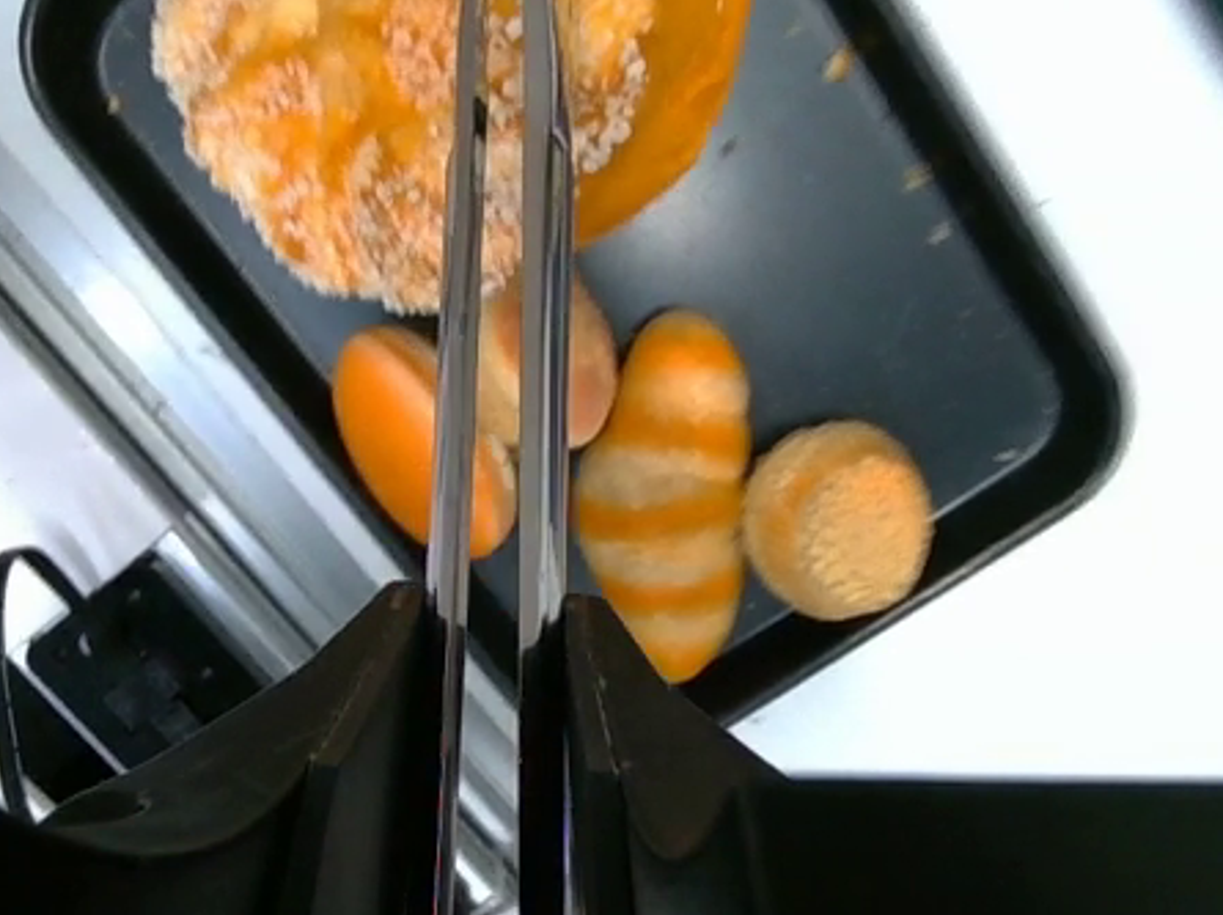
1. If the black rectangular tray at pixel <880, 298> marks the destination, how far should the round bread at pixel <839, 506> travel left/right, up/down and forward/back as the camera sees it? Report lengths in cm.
right 2.0, up 7.2, forward 2.1
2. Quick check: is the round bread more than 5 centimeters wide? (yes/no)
yes
